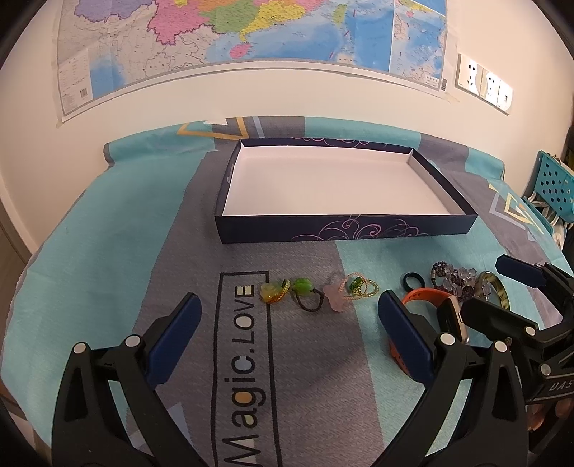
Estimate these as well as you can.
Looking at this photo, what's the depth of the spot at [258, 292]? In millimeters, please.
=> roughly 162 millimeters
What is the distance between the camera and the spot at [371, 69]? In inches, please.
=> roughly 12.1 inches
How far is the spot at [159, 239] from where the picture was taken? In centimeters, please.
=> roughly 19.6 centimeters
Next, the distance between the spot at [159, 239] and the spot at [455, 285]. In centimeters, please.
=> roughly 28.8 centimeters
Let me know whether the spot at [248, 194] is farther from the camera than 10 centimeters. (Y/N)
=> Y
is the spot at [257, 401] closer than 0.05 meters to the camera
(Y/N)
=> N
